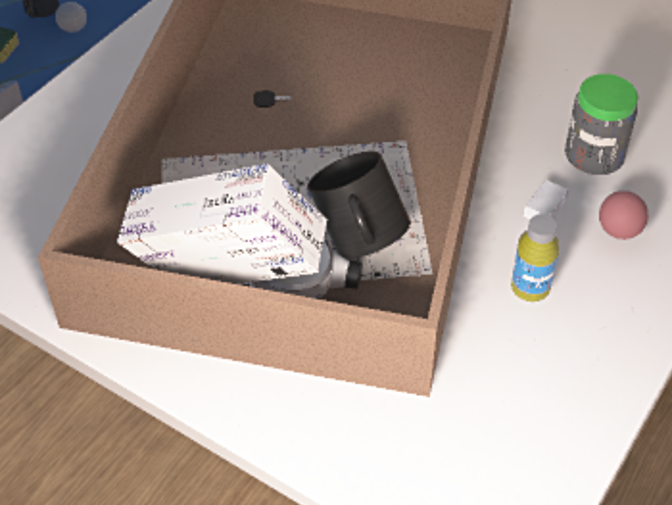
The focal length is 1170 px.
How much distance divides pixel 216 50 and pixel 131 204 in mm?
421

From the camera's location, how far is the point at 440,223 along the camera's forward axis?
1364mm

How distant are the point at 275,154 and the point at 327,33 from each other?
23.4 centimetres

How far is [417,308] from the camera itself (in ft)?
4.226

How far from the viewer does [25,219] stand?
1.375 meters

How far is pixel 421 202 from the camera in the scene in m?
1.385

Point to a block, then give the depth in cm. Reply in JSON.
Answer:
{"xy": [546, 200], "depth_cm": 136.5}

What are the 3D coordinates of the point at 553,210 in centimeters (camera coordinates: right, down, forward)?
(25.4, -4.9, 135.6)

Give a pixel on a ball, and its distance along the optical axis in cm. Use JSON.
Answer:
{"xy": [623, 216], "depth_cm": 131.0}

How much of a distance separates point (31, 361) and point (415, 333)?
1048 millimetres

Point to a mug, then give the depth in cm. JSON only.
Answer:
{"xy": [360, 204], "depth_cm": 125.6}

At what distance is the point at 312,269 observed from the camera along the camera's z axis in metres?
1.170

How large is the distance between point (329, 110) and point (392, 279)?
0.917ft

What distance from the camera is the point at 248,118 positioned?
147.5 centimetres

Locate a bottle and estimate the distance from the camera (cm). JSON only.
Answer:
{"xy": [536, 260], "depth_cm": 123.9}

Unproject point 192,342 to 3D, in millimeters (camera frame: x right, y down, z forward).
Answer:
(-148, 93, 1242)

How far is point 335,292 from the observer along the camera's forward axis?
1.302m

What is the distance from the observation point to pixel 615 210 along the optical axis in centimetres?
131.4
